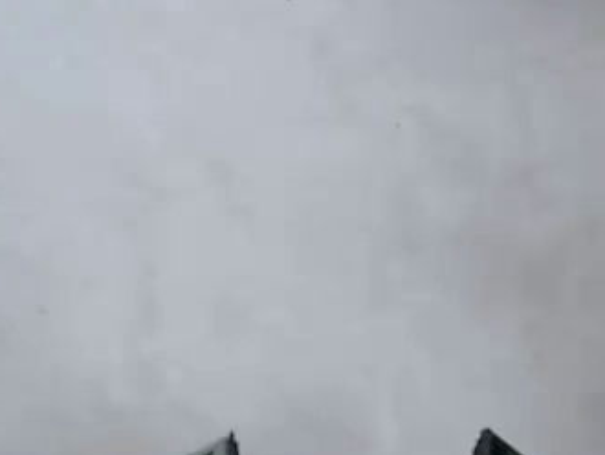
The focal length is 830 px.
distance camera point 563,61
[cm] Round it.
roughly 17 centimetres
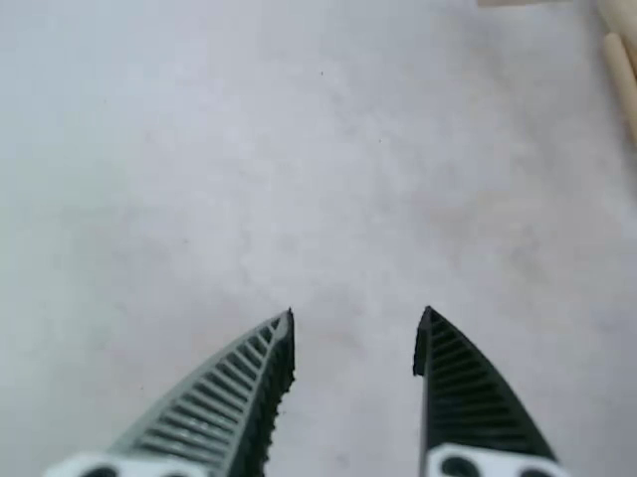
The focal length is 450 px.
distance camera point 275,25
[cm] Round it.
roughly 19 centimetres
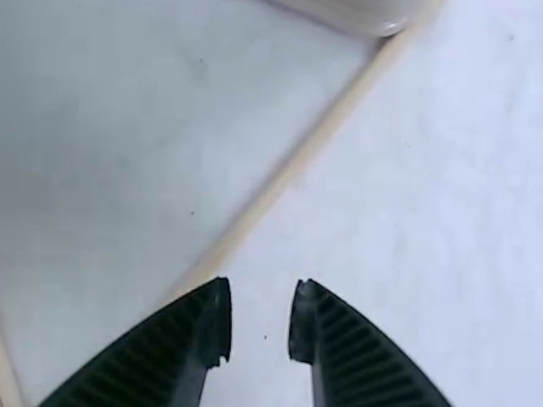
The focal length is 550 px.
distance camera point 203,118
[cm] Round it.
roughly 17 centimetres
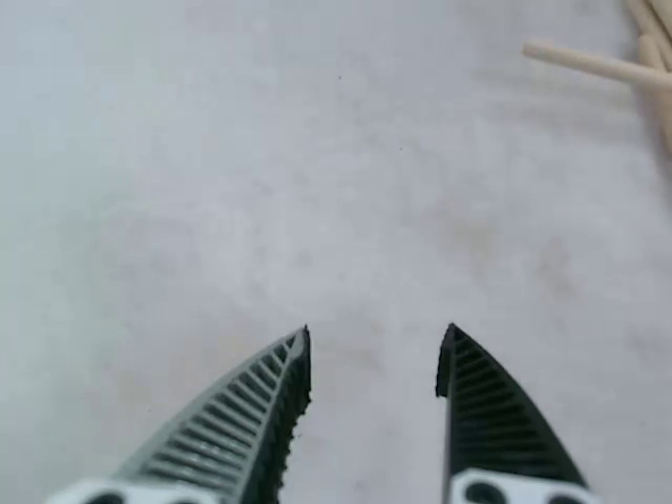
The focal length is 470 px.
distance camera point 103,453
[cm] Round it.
roughly 18 centimetres
